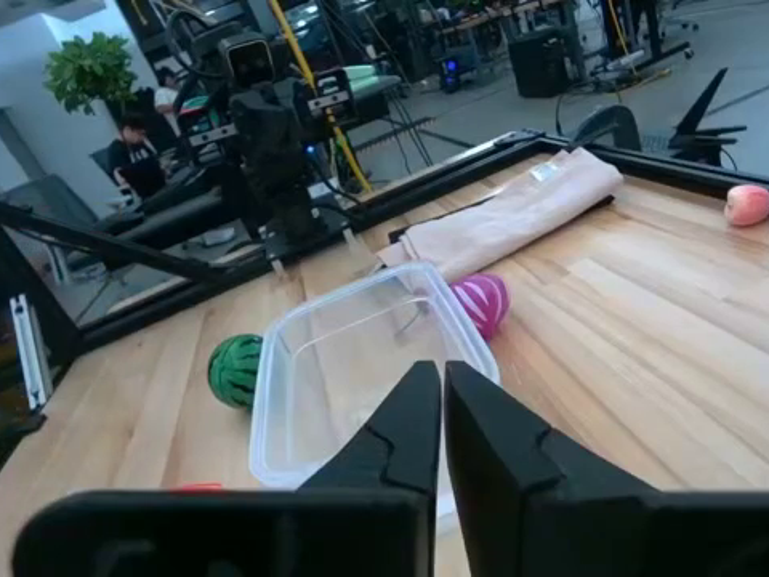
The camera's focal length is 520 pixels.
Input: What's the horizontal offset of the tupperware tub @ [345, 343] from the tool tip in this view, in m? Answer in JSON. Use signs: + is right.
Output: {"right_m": -0.049}
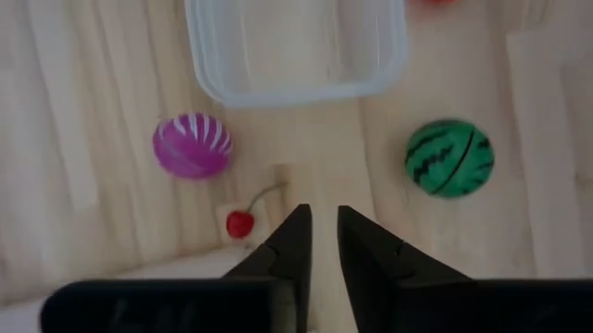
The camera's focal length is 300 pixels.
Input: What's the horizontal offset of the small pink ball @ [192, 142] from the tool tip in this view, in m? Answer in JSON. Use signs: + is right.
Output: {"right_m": -0.087}
